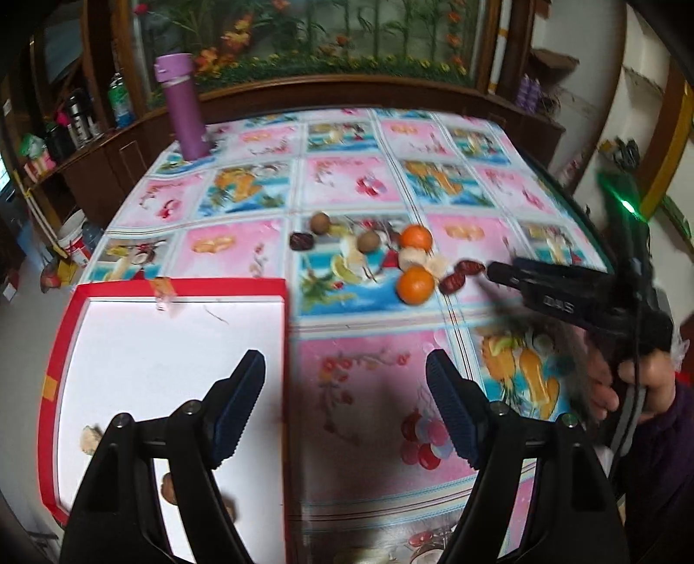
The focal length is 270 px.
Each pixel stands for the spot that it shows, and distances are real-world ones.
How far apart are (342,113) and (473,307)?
478mm

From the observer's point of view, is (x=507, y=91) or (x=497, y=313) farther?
(x=507, y=91)

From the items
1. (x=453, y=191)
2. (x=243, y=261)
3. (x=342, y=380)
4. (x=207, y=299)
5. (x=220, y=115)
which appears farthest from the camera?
(x=220, y=115)

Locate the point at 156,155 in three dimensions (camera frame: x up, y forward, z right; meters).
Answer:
(0.693, 1.025, -0.990)

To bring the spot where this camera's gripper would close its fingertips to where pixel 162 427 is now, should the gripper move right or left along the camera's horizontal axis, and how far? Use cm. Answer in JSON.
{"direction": "left", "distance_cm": 5.9}

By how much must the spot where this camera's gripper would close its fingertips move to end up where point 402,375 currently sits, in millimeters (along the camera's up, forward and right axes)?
(-33, 61, 44)

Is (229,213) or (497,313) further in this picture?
(229,213)

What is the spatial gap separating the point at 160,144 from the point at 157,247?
121.6cm

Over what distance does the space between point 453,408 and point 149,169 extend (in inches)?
21.95

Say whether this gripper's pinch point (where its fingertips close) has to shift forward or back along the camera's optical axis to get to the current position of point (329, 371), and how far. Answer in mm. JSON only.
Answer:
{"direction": "forward", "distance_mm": 62}

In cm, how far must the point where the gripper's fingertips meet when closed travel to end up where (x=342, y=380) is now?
6.8

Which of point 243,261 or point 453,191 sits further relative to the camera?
point 453,191

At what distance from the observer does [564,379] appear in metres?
0.18

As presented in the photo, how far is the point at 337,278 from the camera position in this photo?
0.24 metres

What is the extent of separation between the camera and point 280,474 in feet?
0.47

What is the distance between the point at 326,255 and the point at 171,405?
0.20 m

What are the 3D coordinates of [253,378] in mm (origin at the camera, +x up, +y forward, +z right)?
(-37, 98, -36)

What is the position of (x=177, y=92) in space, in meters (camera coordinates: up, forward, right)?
(0.324, 0.290, -0.279)

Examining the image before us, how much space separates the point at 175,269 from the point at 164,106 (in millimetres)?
1272

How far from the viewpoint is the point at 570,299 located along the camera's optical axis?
0.393 feet

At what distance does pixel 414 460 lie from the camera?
0.498 feet

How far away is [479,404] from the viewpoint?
0.07m

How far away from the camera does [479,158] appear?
1.379ft

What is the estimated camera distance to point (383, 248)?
268 millimetres

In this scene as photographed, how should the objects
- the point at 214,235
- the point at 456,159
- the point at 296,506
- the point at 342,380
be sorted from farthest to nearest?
the point at 456,159 > the point at 214,235 > the point at 342,380 > the point at 296,506

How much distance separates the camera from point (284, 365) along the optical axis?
178mm

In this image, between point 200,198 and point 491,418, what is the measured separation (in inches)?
15.47
